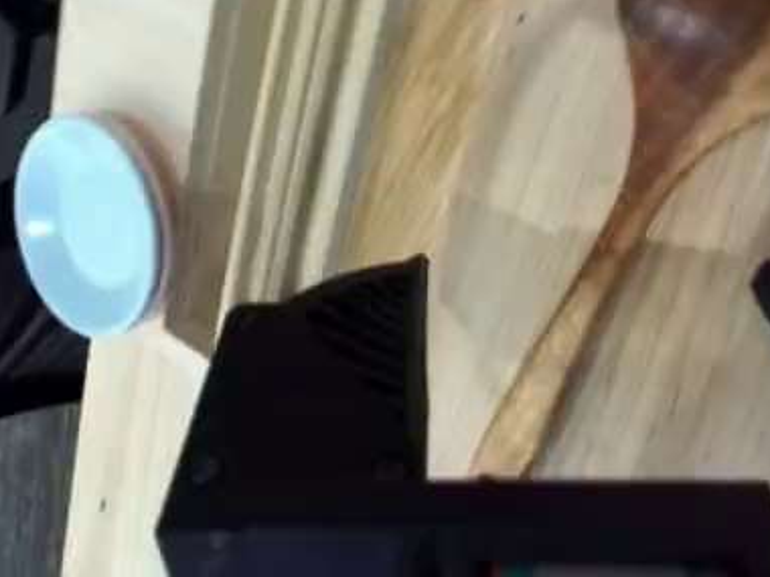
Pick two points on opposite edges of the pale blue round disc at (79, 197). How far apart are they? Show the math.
Actual span ≈ 7.8 cm
Edge pixels: (56, 118), (119, 333)
Span in the image = √((119 - 56)² + (333 - 118)²) = 224 px
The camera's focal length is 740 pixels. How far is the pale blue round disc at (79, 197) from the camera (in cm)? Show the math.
Distance from the camera = focal length · actual span / span in the image = 740 · 7.8 / 224 = 25.8 cm
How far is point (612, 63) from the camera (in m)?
0.220
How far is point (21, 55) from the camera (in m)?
0.664
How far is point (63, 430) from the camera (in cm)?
215.7
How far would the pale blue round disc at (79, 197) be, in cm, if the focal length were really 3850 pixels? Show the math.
Distance from the camera = focal length · actual span / span in the image = 3850 · 7.8 / 224 = 134.1 cm
